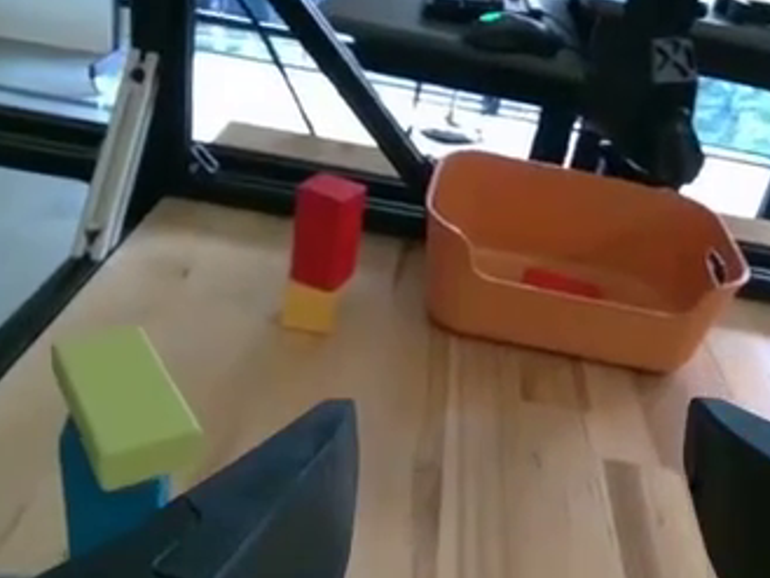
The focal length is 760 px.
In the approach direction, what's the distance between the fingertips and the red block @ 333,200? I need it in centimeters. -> 32.4 cm.
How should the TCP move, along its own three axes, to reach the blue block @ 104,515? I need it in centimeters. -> Left: 12.9 cm, down: 10.0 cm, forward: 11.4 cm.
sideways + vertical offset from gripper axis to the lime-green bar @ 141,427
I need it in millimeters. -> Left: 106 mm, down: 60 mm.
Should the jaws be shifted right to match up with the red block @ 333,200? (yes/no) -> No.
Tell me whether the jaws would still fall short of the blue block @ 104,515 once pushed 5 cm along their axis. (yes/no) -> Yes.
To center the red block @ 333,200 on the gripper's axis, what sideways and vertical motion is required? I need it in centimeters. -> Left: 8.3 cm, down: 4.3 cm.
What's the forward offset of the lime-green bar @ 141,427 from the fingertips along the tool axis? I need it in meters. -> 0.103 m.
